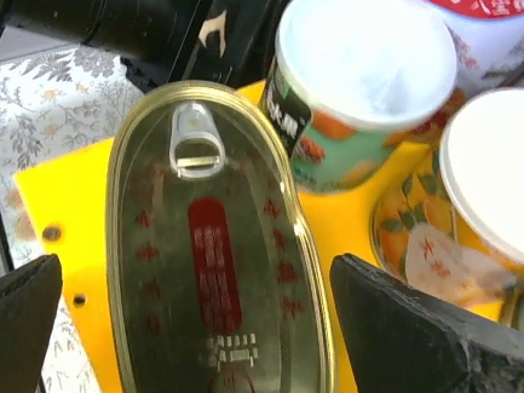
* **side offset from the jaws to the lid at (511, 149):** Right: 4.0 inches.
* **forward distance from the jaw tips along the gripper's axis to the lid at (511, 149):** 1.2 inches.
